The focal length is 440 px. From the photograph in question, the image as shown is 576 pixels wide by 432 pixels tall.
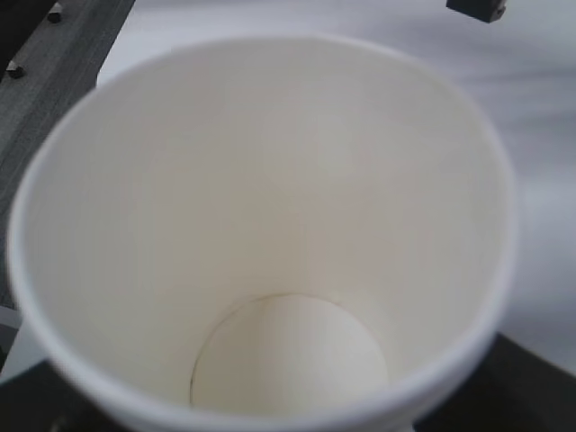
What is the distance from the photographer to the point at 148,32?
1.254ft

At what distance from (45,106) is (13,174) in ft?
0.990

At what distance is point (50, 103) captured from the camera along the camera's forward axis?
1441 mm

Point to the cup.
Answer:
(271,226)

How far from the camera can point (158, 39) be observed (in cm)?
37.4

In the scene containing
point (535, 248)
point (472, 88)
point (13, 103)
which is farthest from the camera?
point (13, 103)

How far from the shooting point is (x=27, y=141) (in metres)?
1.327

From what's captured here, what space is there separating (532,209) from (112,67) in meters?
0.306

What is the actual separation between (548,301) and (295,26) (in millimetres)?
285

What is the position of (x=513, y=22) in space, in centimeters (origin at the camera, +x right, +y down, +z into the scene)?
(17.2, -13.6, 34.3)

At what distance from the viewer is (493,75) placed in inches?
11.90

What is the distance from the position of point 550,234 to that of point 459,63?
152 mm

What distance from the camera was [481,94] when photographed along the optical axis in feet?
0.950

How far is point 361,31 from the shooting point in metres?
0.359

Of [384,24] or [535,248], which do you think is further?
[384,24]

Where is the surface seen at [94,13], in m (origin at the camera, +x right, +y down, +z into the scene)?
(-0.810, -0.775, 1.850)

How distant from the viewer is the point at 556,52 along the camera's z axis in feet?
1.026

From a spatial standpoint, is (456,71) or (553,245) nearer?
(553,245)
